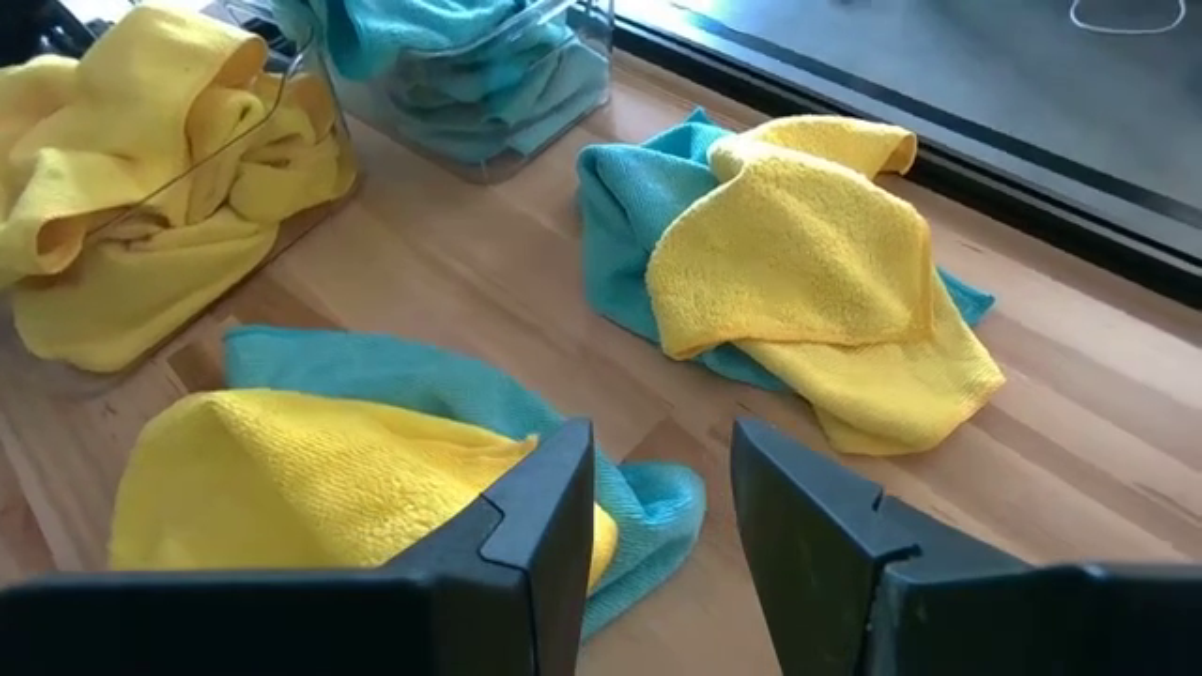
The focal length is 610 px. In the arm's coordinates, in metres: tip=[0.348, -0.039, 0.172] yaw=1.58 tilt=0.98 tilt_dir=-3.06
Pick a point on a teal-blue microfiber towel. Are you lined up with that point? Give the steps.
Teal-blue microfiber towel: pixel (369, 367)
Spot straight below the gripper: (683, 630)
Error right in the picture ≈ -0.154 m
Error up in the picture ≈ 0.121 m
Picture right, in the arm's axes = (cos(yaw), sin(yaw)) = (cos(1.58), sin(1.58)) = (-0.009, 1.000)
Picture up, in the arm's axes = (-sin(yaw), cos(yaw)) = (-1.000, -0.009)
Move = error right * picture right + error up * picture up = -0.154 * (-0.009, 1.000) + 0.121 * (-1.000, -0.009) = (-0.120, -0.155) m
Target = tip + move = (0.348, -0.039) + (-0.120, -0.155) = (0.228, -0.194) m
Distance to move = sqrt((-0.120)^2 + (-0.155)^2) = 0.196 m
Lined up (within 0.02 m)? 0.196 >= 0.02, so no
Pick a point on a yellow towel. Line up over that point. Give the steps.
Yellow towel: pixel (791, 271)
Spot straight below the gripper: (683, 630)
Error right in the picture ≈ 0.062 m
Error up in the picture ≈ 0.153 m
Picture right, in the arm's axes = (cos(yaw), sin(yaw)) = (cos(1.58), sin(1.58)) = (-0.009, 1.000)
Picture up, in the arm's axes = (-sin(yaw), cos(yaw)) = (-1.000, -0.009)
Move = error right * picture right + error up * picture up = 0.062 * (-0.009, 1.000) + 0.153 * (-1.000, -0.009) = (-0.154, 0.061) m
Target = tip + move = (0.348, -0.039) + (-0.154, 0.061) = (0.194, 0.022) m
Distance to move = sqrt((-0.154)^2 + 0.061^2) = 0.166 m
Lined up already (within 0.02 m)? 0.166 >= 0.02, so no
